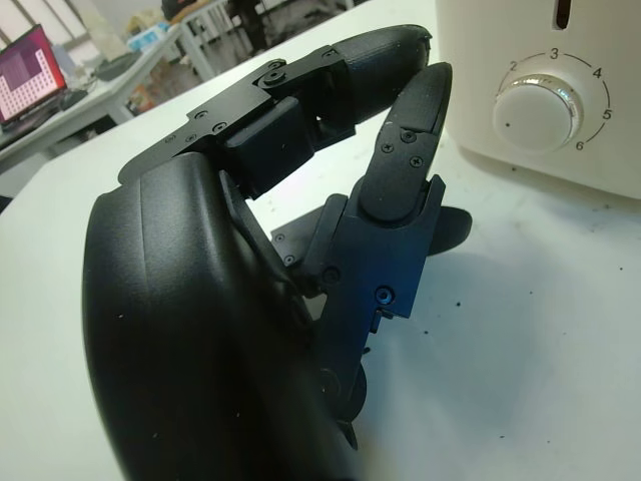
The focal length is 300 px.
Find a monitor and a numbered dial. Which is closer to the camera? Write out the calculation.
Monitor: pixel (32, 77), depth ≈ 86.7 cm
Numbered dial: pixel (553, 105), depth ≈ 9.6 cm
Comparison: 9.6 < 86.7
Closer: numbered dial
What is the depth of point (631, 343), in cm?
8.8
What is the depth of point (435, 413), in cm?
9.6
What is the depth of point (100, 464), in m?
0.129
